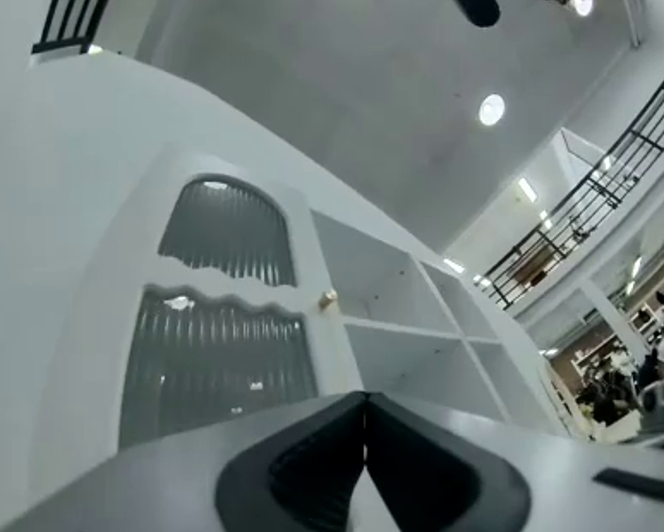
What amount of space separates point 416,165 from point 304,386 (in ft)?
16.38

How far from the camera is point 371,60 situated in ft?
11.00

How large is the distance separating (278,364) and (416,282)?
579 millimetres

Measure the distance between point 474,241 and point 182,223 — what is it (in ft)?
21.57

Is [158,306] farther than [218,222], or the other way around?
[218,222]

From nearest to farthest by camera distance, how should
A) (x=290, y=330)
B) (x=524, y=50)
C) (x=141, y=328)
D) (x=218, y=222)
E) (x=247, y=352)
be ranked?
(x=141, y=328)
(x=247, y=352)
(x=290, y=330)
(x=218, y=222)
(x=524, y=50)

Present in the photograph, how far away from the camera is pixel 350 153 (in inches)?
170.63

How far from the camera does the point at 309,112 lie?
152.14 inches

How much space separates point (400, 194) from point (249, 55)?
3.56m

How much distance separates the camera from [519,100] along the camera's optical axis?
11.864 ft

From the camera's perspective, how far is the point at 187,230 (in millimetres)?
320

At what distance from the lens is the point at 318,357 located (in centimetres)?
30.0

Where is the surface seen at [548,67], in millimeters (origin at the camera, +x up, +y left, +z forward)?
(3722, -3862, 3127)

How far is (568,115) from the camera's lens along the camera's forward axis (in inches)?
145.93

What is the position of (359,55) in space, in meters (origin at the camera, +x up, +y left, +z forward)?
(3.191, -0.345, 3.303)

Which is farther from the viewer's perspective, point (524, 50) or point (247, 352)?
point (524, 50)

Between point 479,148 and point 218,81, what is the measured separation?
472.1 centimetres

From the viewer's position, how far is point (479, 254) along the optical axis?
6107 millimetres

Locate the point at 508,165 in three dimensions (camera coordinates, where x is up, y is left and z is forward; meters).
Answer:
(2.154, -3.676, 4.553)

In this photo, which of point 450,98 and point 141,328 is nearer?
point 141,328

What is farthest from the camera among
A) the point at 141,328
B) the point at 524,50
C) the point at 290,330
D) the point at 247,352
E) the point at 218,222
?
the point at 524,50

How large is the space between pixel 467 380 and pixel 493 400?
7.7 cm

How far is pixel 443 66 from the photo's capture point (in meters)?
3.31
